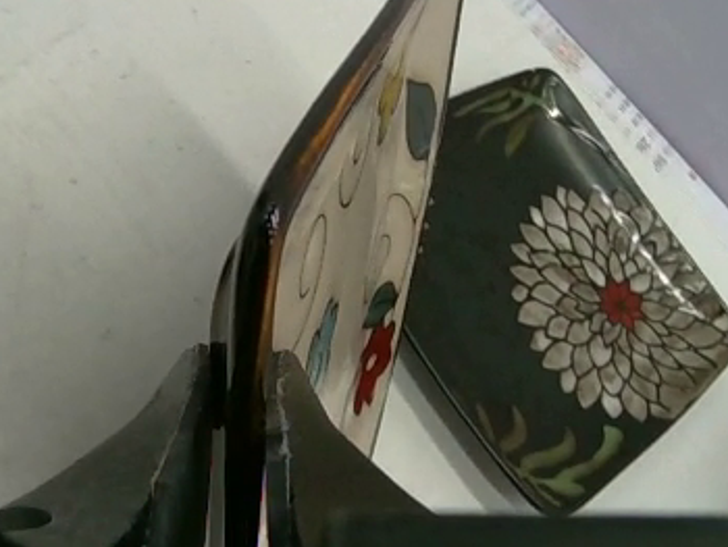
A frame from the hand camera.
How far is point [645, 369] located from point [9, 358] (mm)? No need to be exact.
=> The Euclidean distance from point [645, 369] to point [9, 358] measures 311 millimeters.
Need depth of point [702, 491] from the camera. Measure in mm. No need to be exact.
=> In this image, the depth of point [702, 491] is roughly 438 millimeters.
Which is the far one, point [269, 258] or point [9, 358]?
=> In this photo, of point [269, 258] and point [9, 358], the more distant one is point [9, 358].
Camera-to-point [570, 267] range (mm)? No need to be exact.
=> The range from the camera to point [570, 267] is 446 millimeters.
Is point [317, 240] less than 300 millimeters out from the lens? (Y/N)
=> Y
What is the distance between the camera and point [645, 369] (mm)? No need to be exact.
=> From the lens, point [645, 369] is about 435 millimeters away.
distance from camera to point [685, 464] (mm)? No need to be exact.
=> Point [685, 464] appears at a camera distance of 440 millimeters.
What's the length of the vector from point [269, 258] to point [317, 240] (mm)? No need to be exact.
=> Taking depth into account, point [269, 258] and point [317, 240] are 30 millimeters apart.
